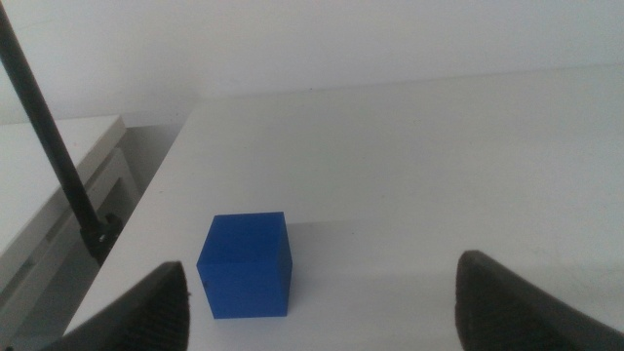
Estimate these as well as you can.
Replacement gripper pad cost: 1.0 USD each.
Question: Work out how far the black rod at x=49, y=146 is from the camera's viewpoint. Report lengths in inches. Write numbers in words.
Answer: sixteen inches

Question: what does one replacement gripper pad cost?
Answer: A replacement gripper pad costs 1.0 USD.

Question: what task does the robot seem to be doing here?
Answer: Reaching to pick up a block

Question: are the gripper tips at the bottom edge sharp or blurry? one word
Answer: Blurry

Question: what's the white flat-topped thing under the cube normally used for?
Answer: It's a flat surface for resting things on, like a tabletop.

Question: how much farther is pixel x=174, y=165 compared to the blue cube at x=247, y=265
Report lengths in inches. Write numbers in words.
Answer: eight inches

